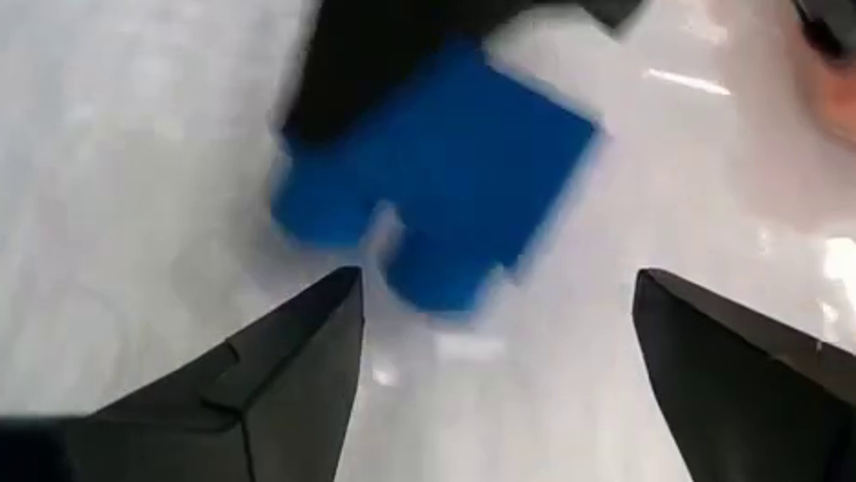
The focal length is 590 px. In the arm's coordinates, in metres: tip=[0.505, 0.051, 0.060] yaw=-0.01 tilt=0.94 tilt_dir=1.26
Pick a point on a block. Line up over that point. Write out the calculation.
Block: pixel (437, 175)
Going straight down, the gripper lands at: (402, 373)
Error right in the picture ≈ -0.013 m (measured in the arm's xy plane; from this camera angle, the point appears right of the landing spot)
Error up in the picture ≈ 0.024 m
Picture right, in the arm's axes = (cos(yaw), sin(yaw)) = (cos(-0.01), sin(-0.01)) = (1.000, -0.010)
Picture up, in the arm's axes = (-sin(yaw), cos(yaw)) = (0.010, 1.000)
Move = error right · picture right + error up · picture up = -0.013 · (1.000, -0.010) + 0.024 · (0.010, 1.000) = (-0.013, 0.024) m
New position = tip + move = (0.505, 0.051) + (-0.013, 0.024) = (0.492, 0.075) m
Length of the move = √((-0.013)² + 0.024²) = 0.027 m
Already lined up (within 0.02 m)? 0.027 ≥ 0.02, so no
